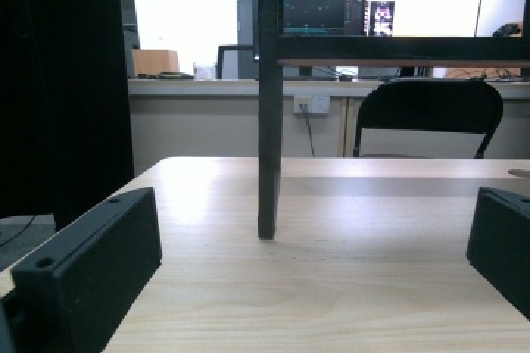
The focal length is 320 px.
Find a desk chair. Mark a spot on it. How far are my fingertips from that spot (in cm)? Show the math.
Where the fingertips would meet: at (308, 198), depth ≈ 11.4 cm
Desk chair: at (429, 118), depth ≈ 99.2 cm
Forward = object depth - fingertip depth = 99.2 - 11.4 = 87.8 cm
Right of the fingertips ≈ 45.1 cm
Down from the fingertips ≈ -19.0 cm
Total distance = √(forward² + right² + down²) = √(87.8² + 45.1² + (-19.0)²) = 100.5 cm
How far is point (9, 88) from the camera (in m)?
1.126
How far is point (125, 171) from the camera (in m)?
1.261
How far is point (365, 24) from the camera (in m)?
1.656
